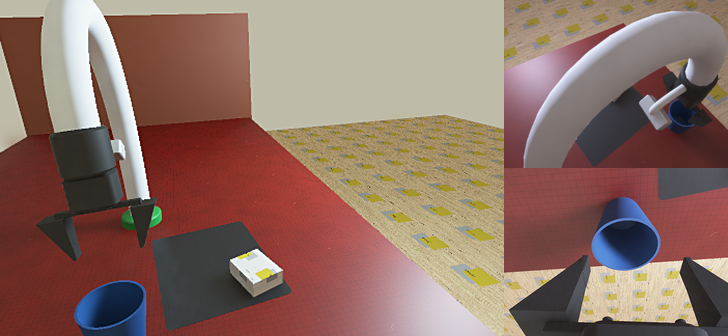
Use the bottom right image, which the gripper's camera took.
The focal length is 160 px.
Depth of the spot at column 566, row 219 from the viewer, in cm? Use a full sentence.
From where the picture was taken, the spot at column 566, row 219 is about 25.9cm away.

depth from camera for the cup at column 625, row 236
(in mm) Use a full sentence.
The distance between the lens and the cup at column 625, row 236 is 260mm.

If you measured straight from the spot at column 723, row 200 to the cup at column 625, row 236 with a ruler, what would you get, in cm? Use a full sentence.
The 3D distance between the spot at column 723, row 200 and the cup at column 625, row 236 comes to 16.4cm.

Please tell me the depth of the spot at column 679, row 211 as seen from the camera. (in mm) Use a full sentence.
The range from the camera to the spot at column 679, row 211 is 255mm.

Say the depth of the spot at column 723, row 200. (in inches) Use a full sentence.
Measured from the camera, the spot at column 723, row 200 is 9.6in away.

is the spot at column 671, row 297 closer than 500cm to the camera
yes

